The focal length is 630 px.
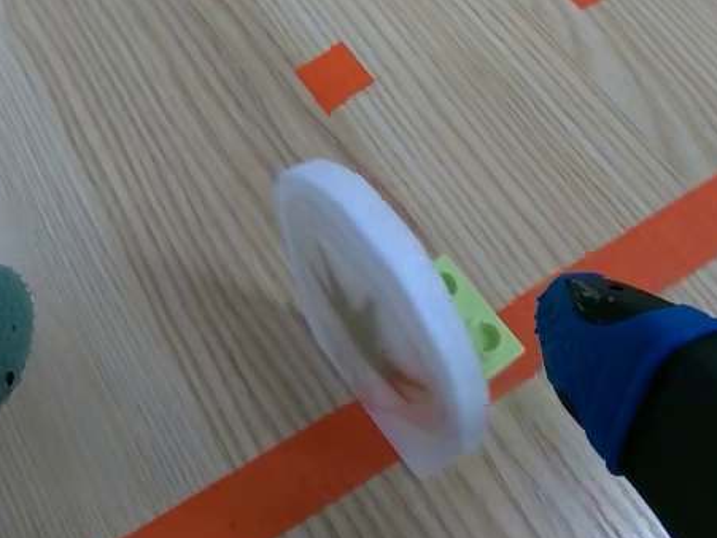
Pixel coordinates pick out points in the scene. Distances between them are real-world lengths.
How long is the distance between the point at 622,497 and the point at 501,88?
12.6 cm

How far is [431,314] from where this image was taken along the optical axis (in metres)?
0.102

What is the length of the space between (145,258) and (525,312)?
0.368ft

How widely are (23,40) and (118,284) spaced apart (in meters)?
0.101

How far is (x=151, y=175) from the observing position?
0.637ft

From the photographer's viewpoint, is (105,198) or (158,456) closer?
(158,456)

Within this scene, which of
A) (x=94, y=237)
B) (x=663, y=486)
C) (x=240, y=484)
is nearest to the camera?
(x=663, y=486)

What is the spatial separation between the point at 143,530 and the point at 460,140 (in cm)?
14.4

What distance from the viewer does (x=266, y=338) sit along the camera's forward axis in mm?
176

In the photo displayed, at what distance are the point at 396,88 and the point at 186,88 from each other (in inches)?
2.73

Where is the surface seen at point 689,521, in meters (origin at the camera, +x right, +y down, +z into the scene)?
(0.043, 0.033, 0.081)

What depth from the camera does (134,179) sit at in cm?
19.4

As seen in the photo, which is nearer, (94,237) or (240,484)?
(240,484)

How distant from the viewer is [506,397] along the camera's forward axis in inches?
6.65

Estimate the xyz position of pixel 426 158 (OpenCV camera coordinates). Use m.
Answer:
(0.021, -0.034, 0.194)

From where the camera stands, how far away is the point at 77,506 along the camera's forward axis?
6.37 inches

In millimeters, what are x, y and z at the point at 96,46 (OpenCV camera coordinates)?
(-91, -77, 211)

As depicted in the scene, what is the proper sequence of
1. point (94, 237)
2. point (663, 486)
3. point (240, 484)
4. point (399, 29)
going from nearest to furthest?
point (663, 486), point (240, 484), point (94, 237), point (399, 29)

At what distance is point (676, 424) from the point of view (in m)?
0.082

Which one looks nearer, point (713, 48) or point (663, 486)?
point (663, 486)

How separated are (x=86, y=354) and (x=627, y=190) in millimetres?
166

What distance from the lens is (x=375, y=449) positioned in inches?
6.48

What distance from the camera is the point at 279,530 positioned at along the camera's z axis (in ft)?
0.519
